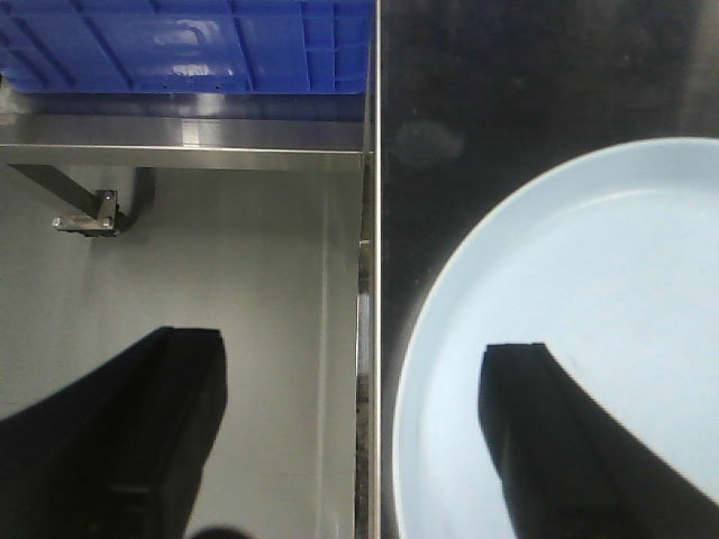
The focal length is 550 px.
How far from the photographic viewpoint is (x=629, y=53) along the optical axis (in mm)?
207

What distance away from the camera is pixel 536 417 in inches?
3.66

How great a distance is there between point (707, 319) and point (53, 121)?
70.1 centimetres

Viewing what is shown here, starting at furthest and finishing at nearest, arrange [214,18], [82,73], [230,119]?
[230,119]
[82,73]
[214,18]

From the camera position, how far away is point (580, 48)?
8.18 inches

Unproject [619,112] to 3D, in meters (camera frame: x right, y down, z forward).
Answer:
(0.098, -0.047, 0.200)

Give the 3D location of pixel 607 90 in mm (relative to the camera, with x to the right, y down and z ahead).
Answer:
(94, -56, 203)

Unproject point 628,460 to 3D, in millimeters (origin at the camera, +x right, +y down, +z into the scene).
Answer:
(40, 31, 80)

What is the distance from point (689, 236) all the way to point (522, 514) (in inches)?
5.47

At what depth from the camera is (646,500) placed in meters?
0.071

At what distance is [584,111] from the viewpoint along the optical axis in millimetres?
200

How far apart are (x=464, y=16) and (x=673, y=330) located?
5.29 inches

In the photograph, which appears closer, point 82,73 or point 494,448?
point 494,448

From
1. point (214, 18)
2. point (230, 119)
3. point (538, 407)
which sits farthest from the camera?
point (230, 119)

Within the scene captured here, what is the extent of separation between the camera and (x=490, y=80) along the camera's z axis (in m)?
0.204

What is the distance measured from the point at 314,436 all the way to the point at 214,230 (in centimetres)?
46.1

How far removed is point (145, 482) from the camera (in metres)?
0.076

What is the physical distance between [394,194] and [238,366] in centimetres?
92.1

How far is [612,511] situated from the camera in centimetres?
7.1

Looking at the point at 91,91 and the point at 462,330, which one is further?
the point at 91,91

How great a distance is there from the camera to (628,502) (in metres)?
0.071

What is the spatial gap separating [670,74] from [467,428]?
0.149 metres

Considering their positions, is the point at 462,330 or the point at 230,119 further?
the point at 230,119
